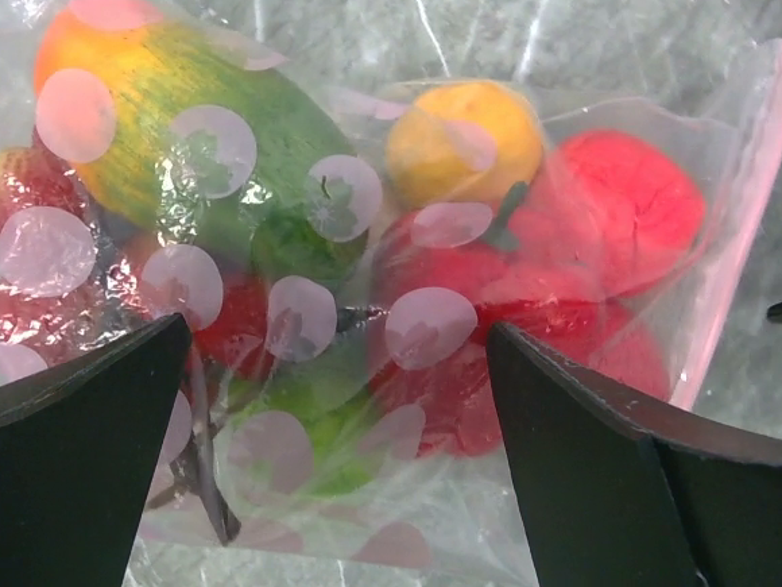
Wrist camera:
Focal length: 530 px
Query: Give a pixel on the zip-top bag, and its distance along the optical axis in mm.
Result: (332, 281), 150 millimetres
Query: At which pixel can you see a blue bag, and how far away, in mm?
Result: Blue bag not found.
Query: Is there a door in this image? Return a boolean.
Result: False
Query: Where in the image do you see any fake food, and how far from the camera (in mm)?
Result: (211, 119), 145 millimetres
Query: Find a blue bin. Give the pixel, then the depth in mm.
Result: No blue bin visible.
